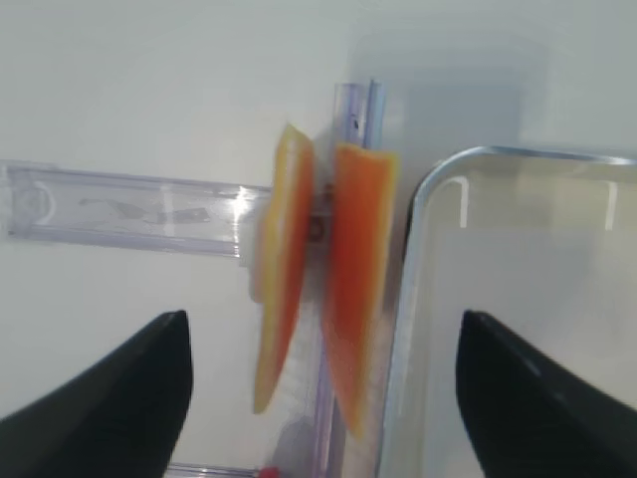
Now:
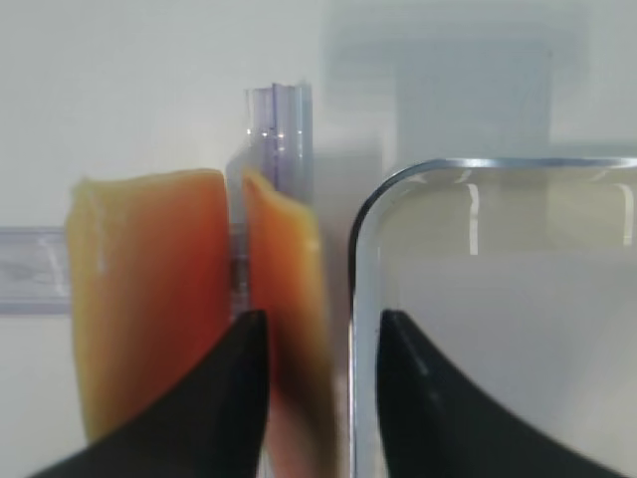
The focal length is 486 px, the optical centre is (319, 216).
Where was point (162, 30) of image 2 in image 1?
[278, 29]
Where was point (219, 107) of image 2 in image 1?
[314, 93]
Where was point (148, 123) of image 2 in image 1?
[256, 101]
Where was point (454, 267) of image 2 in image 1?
[483, 238]
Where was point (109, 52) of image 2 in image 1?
[233, 42]
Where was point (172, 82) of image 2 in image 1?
[280, 70]
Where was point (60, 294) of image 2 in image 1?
[165, 232]
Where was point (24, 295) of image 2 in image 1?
[132, 231]
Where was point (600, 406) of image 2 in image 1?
[588, 360]
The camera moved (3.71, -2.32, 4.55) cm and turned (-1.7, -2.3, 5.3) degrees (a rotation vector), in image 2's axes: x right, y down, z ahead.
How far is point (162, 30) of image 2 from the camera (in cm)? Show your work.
Match in image 1: (278, 29)
Lens distortion: small
Without the rotation = (278, 29) rotated by (1.7, 2.3, -5.3) degrees = (279, 17)
Parallax in x = 279 - 162 = 117 px
Pixels from centre = 279 - 319 = -40 px
Depth = (focal length · move right - pixels from centre · move ahead) / parallax = (486 · 3.71 - (-40) · 4.55) / 117 = (1803.06 - (-182)) / 117 = 1985.06 / 117 = 17.0 cm
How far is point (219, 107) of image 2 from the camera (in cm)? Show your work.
Match in image 1: (314, 93)
Lens distortion: small
Without the rotation = (314, 93) rotated by (1.7, 2.3, -5.3) degrees = (321, 78)
Parallax in x = 321 - 219 = 102 px
Pixels from centre = 321 - 319 = 2 px
Depth = (focal length · move right - pixels from centre · move ahead) / parallax = (486 · 3.71 - 2 · 4.55) / 102 = (1803.06 - 9.1) / 102 = 1793.96 / 102 = 17.6 cm
